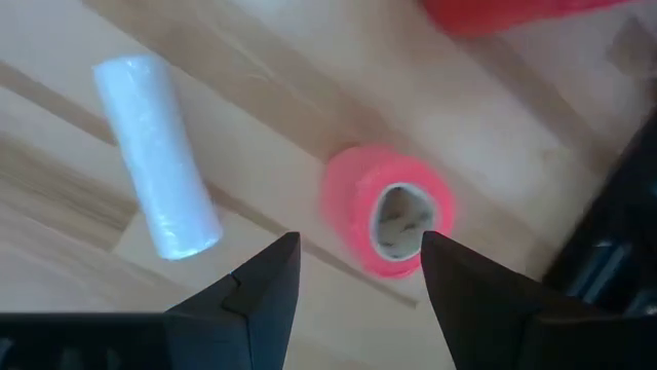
[request] To slide the white tube to the nearest side edge of the photo, which way should it move, right or left?
[reply] left
[request] Pulling a string tight with the pink tape roll as the anchor and the white tube as the far end, which way does it stretch in the image, left or right?
[reply] left
[request] If you convert top-origin pixel y to y-up coordinates using y' = height - y, which has the smaller y', the pink tape roll or the white tube?
[reply] the pink tape roll
